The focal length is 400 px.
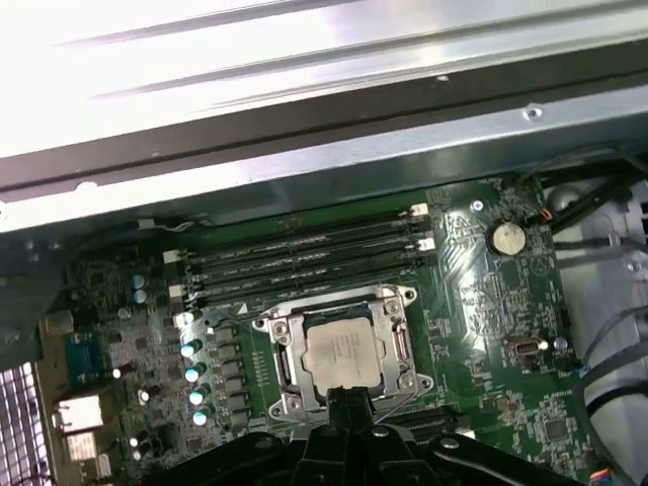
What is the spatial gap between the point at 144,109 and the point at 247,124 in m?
0.212

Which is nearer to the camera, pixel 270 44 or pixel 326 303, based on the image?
pixel 326 303

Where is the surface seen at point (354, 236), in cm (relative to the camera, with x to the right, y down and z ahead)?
(2.0, -0.7, 24.8)

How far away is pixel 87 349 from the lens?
0.795 ft

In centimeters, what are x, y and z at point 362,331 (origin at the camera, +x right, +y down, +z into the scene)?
(2.4, 5.0, 24.0)

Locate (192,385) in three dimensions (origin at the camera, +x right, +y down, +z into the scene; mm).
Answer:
(-80, 85, 247)

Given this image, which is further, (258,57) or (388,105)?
(258,57)

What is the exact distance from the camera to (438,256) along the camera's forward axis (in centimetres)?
25.0

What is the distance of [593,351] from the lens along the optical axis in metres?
0.262

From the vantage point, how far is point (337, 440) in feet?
0.344

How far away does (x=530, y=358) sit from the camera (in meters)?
0.246

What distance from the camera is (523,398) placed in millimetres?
248

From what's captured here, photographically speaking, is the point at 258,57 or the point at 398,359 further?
the point at 258,57

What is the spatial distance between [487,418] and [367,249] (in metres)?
0.129

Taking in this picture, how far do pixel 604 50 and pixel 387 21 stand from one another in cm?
20.7

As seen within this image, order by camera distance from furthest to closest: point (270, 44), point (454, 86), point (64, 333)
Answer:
point (270, 44) → point (64, 333) → point (454, 86)

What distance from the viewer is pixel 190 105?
274 millimetres

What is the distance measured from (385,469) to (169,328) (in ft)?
0.619

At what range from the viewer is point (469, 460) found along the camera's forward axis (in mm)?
101

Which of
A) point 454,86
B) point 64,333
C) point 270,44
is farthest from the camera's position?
point 270,44

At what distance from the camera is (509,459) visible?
99mm

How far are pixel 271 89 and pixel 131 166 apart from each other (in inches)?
7.72

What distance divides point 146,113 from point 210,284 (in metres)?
0.128
